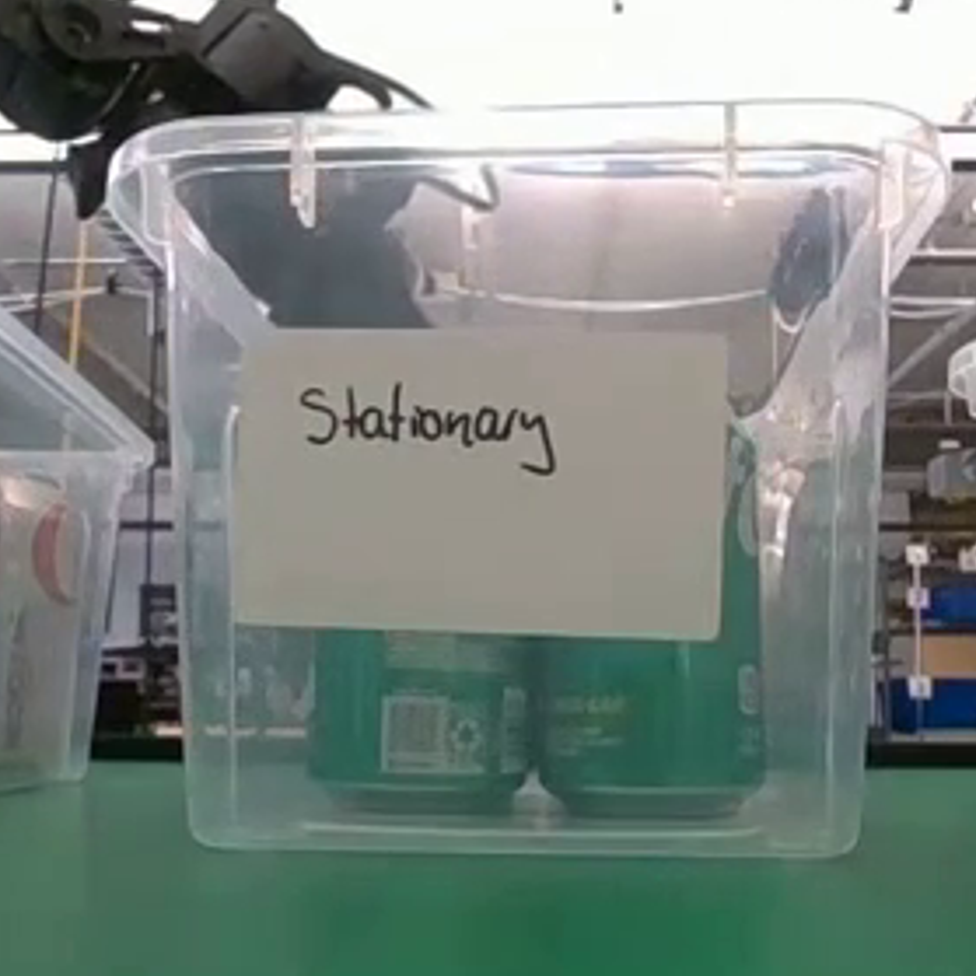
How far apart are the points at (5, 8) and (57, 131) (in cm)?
6.4
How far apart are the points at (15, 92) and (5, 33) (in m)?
0.036
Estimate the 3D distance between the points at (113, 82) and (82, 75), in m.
0.015
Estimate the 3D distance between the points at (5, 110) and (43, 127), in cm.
2.0
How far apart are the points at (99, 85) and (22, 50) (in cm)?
3.6
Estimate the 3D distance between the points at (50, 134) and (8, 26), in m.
0.064
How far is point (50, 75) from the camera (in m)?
0.523
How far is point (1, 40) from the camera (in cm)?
51.5
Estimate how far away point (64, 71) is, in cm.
52.6
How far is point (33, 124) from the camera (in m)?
0.563
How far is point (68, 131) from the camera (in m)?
0.572
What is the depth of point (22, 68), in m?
0.526
